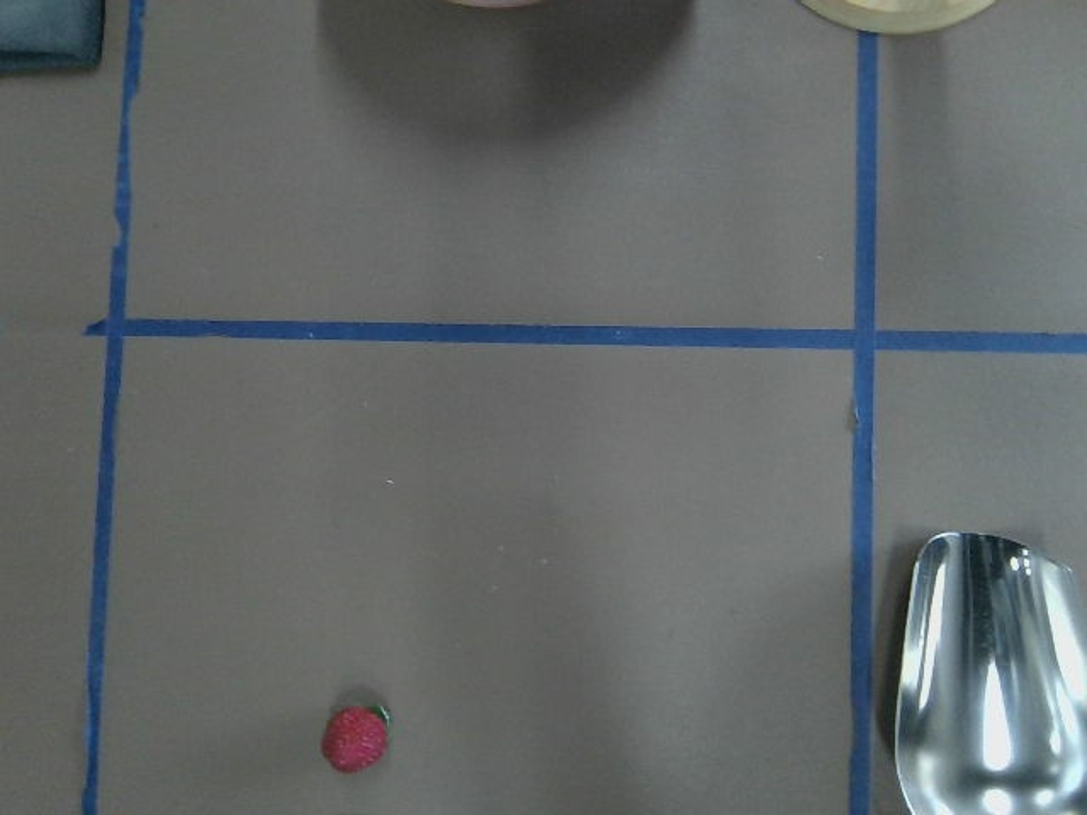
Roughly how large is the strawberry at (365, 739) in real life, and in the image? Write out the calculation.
Real size ~ 3.1 cm
Opposite edges: (323, 739), (388, 739)
Size in the image = 388 - 323 = 65 px
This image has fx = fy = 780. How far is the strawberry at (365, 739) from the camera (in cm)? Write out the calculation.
Distance = focal length * real size / size in the image = 780 * 3.1 / 65 = 37.2 cm
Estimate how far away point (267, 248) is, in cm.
42.8
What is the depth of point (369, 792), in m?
0.41
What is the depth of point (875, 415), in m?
0.39
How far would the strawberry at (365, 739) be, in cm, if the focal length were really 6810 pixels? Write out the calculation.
Distance = focal length * real size / size in the image = 6810 * 3.1 / 65 = 324.8 cm
